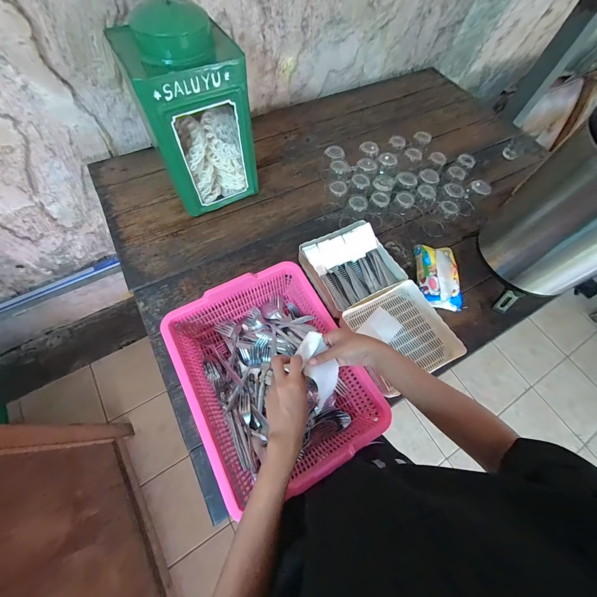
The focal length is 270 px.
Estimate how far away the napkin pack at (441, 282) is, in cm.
72.9
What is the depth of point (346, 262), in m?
0.684
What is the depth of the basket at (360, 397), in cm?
55.1
